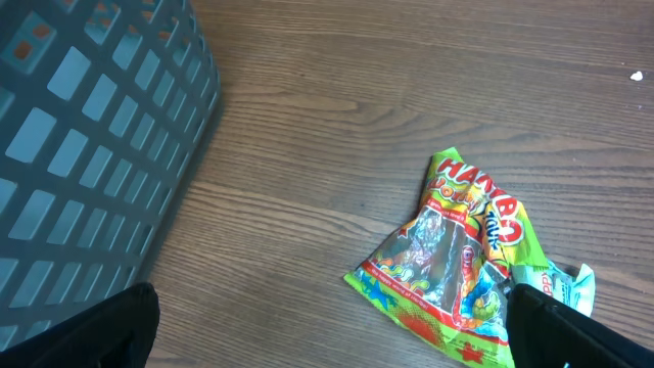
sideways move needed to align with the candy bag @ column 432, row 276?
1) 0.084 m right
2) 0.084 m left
1
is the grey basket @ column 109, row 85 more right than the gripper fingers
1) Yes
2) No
2
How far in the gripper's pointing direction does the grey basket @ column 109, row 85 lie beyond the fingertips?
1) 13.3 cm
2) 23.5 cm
1
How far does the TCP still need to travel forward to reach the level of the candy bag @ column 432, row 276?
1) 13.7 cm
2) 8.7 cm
1
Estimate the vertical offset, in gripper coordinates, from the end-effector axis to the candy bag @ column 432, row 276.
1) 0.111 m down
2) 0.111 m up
1
